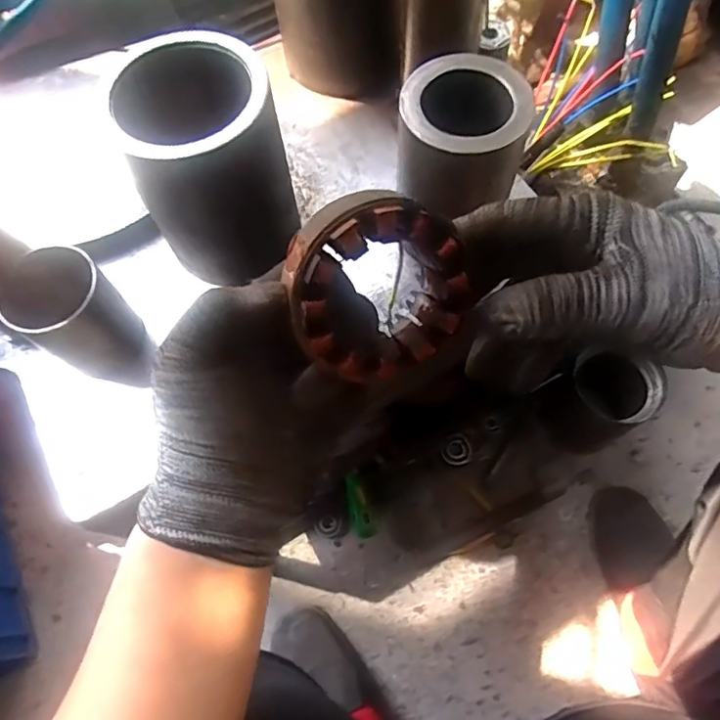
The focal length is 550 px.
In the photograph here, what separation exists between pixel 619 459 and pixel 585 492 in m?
0.08

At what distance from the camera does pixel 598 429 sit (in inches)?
33.50

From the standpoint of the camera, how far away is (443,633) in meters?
0.76

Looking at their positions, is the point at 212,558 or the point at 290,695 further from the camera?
the point at 290,695

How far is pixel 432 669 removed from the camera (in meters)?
0.75

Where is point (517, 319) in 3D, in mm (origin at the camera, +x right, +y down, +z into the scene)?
(71, -18, 248)

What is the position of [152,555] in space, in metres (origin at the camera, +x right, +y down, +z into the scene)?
(-0.091, 0.085, 0.240)

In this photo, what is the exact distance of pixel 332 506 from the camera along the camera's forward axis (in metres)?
0.80

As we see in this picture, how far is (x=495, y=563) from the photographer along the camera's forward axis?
0.78 m

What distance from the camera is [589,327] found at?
0.24m

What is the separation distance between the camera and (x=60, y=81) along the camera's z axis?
1.794ft

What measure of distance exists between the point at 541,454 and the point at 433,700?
14.77 inches

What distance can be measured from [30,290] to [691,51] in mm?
1307

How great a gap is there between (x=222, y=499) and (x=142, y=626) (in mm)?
62

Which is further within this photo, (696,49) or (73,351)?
(696,49)

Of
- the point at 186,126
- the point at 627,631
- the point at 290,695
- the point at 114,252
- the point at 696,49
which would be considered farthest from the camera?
the point at 696,49

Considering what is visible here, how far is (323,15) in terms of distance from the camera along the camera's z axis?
471 mm

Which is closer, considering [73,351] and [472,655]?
[73,351]

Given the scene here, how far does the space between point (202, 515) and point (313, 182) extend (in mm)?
358

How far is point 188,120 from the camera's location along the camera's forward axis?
344mm

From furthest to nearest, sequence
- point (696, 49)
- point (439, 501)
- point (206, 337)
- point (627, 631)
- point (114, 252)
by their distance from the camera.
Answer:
point (696, 49) → point (439, 501) → point (627, 631) → point (114, 252) → point (206, 337)

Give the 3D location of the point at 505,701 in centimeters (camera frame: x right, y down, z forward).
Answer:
(19.2, 45.2, 72.6)

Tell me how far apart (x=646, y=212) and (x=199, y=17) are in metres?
0.60
